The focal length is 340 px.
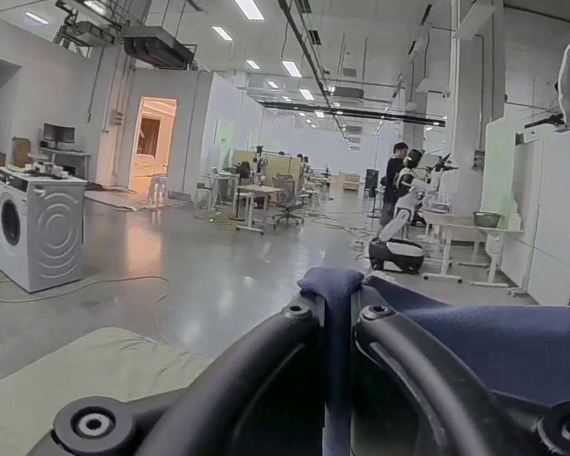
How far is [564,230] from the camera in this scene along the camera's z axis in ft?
7.58

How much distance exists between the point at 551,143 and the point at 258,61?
6.46m

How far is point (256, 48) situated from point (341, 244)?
16.344 feet

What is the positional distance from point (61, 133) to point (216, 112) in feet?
11.36

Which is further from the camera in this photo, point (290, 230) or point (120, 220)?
point (290, 230)

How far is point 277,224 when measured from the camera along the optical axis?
636.8 centimetres

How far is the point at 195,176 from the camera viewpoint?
6883 mm

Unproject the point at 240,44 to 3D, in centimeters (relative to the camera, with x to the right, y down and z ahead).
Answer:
(-116.2, -419.1, 699.5)

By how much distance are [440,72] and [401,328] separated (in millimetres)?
7642

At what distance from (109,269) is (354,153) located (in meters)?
5.70

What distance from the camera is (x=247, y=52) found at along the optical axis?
7067 millimetres

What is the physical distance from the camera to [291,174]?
22.365 feet

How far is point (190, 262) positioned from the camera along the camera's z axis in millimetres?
3781

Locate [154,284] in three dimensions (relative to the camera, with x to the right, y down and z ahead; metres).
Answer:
(-1.190, 0.557, 2.975)

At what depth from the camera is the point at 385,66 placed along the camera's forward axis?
23.177 feet

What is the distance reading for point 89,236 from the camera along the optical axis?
386.9 centimetres

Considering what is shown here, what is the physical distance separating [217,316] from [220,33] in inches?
263.74

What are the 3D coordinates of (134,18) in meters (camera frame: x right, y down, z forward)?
(-3.550, -4.325, 5.990)

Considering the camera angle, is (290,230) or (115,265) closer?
(115,265)

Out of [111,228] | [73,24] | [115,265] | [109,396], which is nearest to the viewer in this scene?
[109,396]

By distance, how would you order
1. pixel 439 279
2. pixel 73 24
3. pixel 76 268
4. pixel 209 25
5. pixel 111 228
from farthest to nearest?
pixel 209 25 → pixel 73 24 → pixel 111 228 → pixel 439 279 → pixel 76 268

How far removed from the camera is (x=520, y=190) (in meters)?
3.35

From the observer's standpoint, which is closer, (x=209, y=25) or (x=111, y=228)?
(x=111, y=228)
